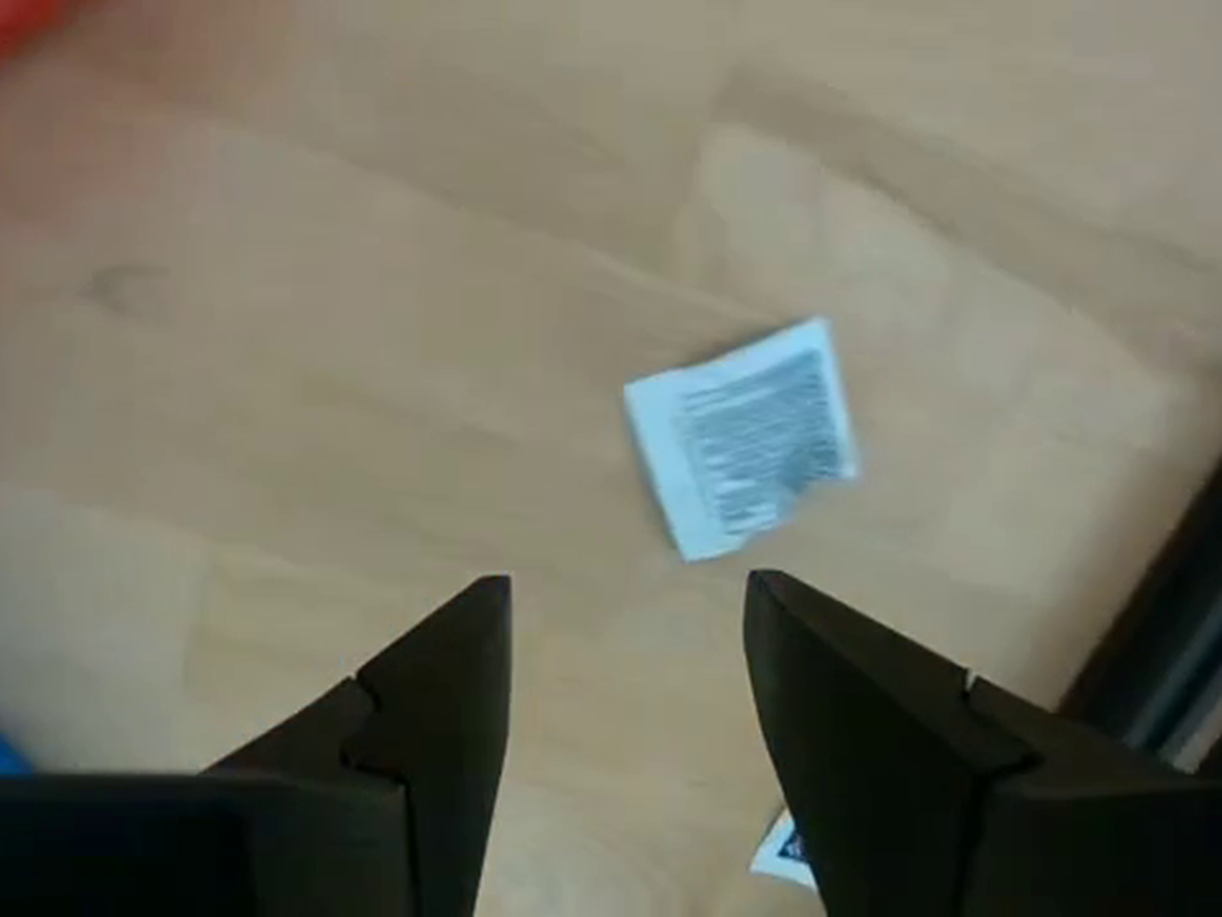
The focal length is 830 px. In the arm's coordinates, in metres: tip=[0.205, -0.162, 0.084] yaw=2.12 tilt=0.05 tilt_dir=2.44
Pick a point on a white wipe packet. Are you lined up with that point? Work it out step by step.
White wipe packet: at (742, 431)
Spot straight below the gripper: (569, 412)
Error right in the picture: about 0.041 m
Error up in the picture: about -0.005 m
Picture right, in the arm's axes = (cos(yaw), sin(yaw)) = (cos(2.12), sin(2.12)) = (-0.522, 0.853)
Picture up, in the arm's axes = (-sin(yaw), cos(yaw)) = (-0.853, -0.522)
Move = error right * picture right + error up * picture up = 0.041 * (-0.522, 0.853) + (-0.005) * (-0.853, -0.522) = (-0.017, 0.038) m
Target = tip + move = (0.205, -0.162) + (-0.017, 0.038) = (0.188, -0.124) m
Length of the move = sqrt((-0.017)^2 + 0.038^2) = 0.042 m
Lined up (within 0.02 m)? 0.042 >= 0.02, so no
